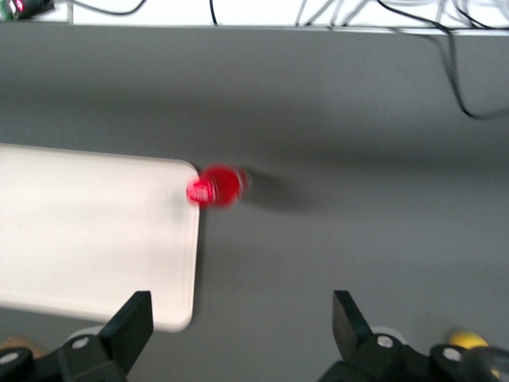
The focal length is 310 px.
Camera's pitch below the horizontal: 83 degrees
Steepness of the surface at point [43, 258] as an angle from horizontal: 0 degrees
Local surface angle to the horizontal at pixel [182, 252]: 0 degrees
